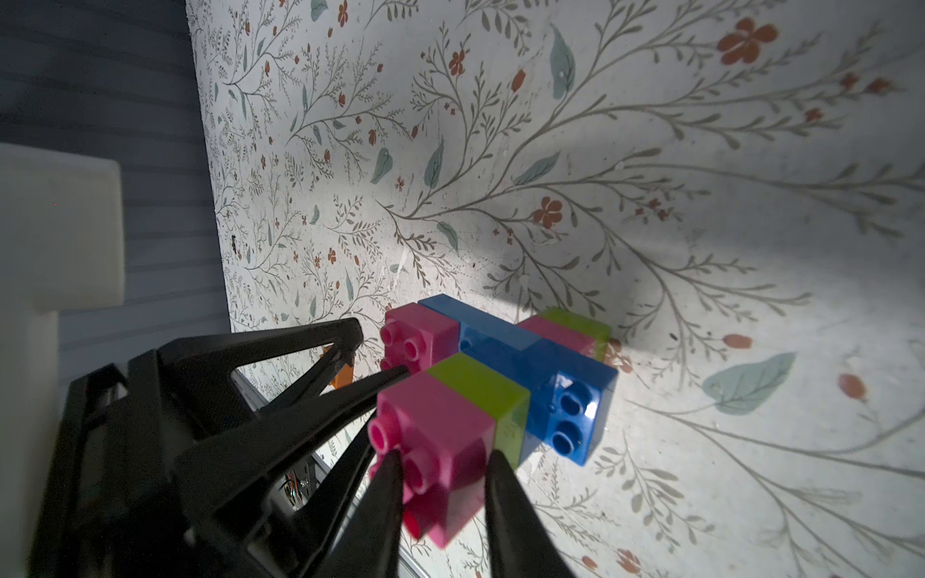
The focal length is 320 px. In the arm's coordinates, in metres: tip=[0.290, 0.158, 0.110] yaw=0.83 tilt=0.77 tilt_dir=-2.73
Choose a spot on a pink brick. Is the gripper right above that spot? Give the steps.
Pink brick: pixel (440, 426)
Going straight down, the gripper lands at: (451, 467)
Gap right in the picture ≈ 0.000 m
Gap up in the picture ≈ 0.015 m
Picture right, in the arm's axes = (cos(yaw), sin(yaw)) = (cos(0.83), sin(0.83)) = (0.675, 0.738)
Picture up, in the arm's axes = (-sin(yaw), cos(yaw)) = (-0.738, 0.675)
Move = gap right × picture right + gap up × picture up = 0.000 × (0.675, 0.738) + 0.015 × (-0.738, 0.675) = (-0.011, 0.010) m
Target = tip + move = (0.290, 0.158) + (-0.011, 0.010) = (0.279, 0.168) m
Length of the move = √((-0.011)² + 0.010²) = 0.015 m
Lined up (within 0.02 m)? 0.015 < 0.02, so yes
